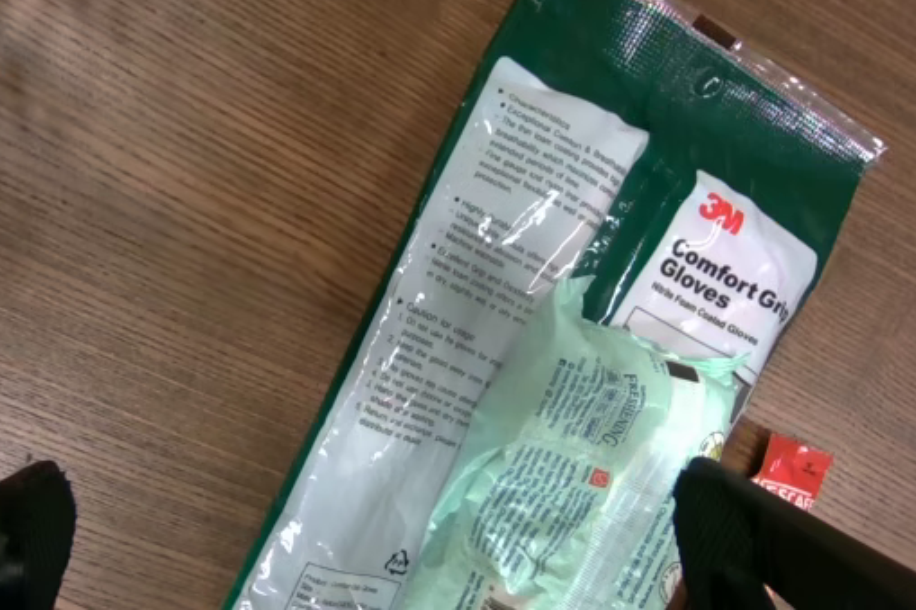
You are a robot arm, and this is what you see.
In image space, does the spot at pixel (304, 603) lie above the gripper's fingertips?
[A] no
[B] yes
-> [A] no
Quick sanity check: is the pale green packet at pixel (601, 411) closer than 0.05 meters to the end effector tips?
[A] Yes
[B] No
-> [B] No
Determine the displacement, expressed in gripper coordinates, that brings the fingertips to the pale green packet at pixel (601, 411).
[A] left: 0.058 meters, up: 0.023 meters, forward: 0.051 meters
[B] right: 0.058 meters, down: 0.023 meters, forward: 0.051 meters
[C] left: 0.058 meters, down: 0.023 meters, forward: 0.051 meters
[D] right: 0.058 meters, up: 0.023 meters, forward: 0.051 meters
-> [B] right: 0.058 meters, down: 0.023 meters, forward: 0.051 meters
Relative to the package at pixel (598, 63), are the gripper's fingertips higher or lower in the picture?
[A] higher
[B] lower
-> [B] lower
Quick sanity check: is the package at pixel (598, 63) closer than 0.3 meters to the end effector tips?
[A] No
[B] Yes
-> [B] Yes
